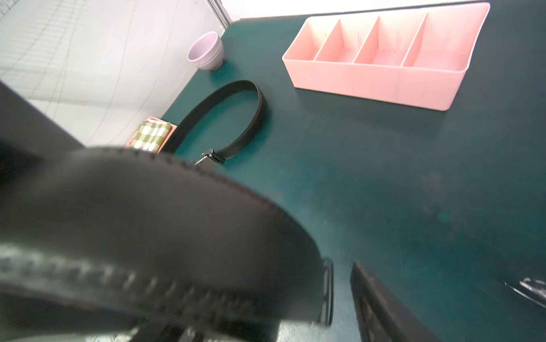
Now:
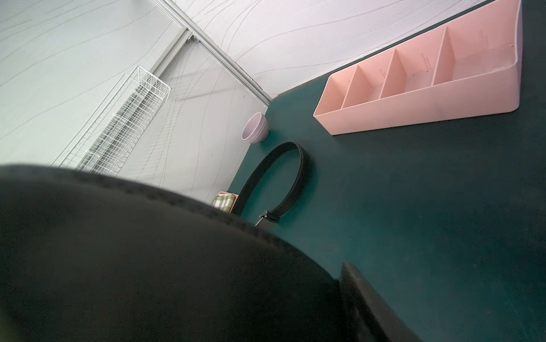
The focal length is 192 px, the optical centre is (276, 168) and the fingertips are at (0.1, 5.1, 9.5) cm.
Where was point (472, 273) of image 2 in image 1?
[381, 226]
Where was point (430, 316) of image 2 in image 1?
[344, 254]
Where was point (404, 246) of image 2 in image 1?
[338, 201]
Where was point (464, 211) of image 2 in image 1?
[389, 181]
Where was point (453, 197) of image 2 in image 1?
[384, 169]
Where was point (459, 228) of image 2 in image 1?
[382, 193]
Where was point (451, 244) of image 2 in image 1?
[373, 204]
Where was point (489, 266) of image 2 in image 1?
[393, 222]
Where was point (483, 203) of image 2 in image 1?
[403, 177]
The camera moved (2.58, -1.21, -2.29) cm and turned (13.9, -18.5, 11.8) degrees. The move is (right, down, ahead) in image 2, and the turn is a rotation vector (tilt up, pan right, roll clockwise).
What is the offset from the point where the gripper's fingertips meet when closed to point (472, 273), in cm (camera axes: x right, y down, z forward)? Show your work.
Same point in image 1: (381, 226)
Lens distortion: small
Without the rotation = (381, 226) rotated by (-13.9, 18.5, -11.8) degrees = (527, 269)
Disparity in x = 527 − 472 = 55 px
Pixels from centre = 527 − 276 = 251 px
Depth = (focal length × move right − pixels from centre × move ahead) ÷ disparity = (192 × 2.58 − 251 × (-2.29)) ÷ 55 = (495.36 − (-574.79)) ÷ 55 = 1070.15 ÷ 55 = 19.5 cm
Right of the camera ≈ 20.0 cm
Down from the camera ≈ 10.0 cm
Offset = (right, down, depth) − fingertips = (20.0, 10.0, 19.5) − (0.1, 5.1, 9.5) = (19.9, 4.9, 10.0) cm
Between the fingers? no
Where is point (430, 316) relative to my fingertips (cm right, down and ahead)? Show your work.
Same point in image 1: (344, 254)
Lens distortion: small
Without the rotation = (344, 254) rotated by (-13.9, 18.5, -11.8) degrees = (479, 317)
Disparity in x = 479 − 430 = 49 px
Pixels from centre = 479 − 276 = 203 px
Depth = (focal length × move right − pixels from centre × move ahead) ÷ disparity = (192 × 2.58 − 203 × (-2.29)) ÷ 49 = (495.36 − (-464.87)) ÷ 49 = 960.23 ÷ 49 = 19.6 cm
Right of the camera ≈ 15.8 cm
Down from the camera ≈ 14.2 cm
Offset = (right, down, depth) − fingertips = (15.8, 14.2, 19.6) − (0.1, 5.1, 9.5) = (15.7, 9.1, 10.1) cm
Between the fingers? no
